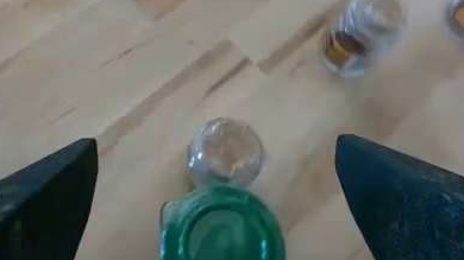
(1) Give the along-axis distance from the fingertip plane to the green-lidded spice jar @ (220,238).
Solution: ~1.5 cm.
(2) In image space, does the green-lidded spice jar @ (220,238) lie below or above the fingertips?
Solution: Below.
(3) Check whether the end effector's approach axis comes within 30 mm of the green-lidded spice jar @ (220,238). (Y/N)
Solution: N.
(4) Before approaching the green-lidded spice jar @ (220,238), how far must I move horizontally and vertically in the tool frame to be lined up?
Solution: Right by 0.6 cm; down by 4.4 cm.
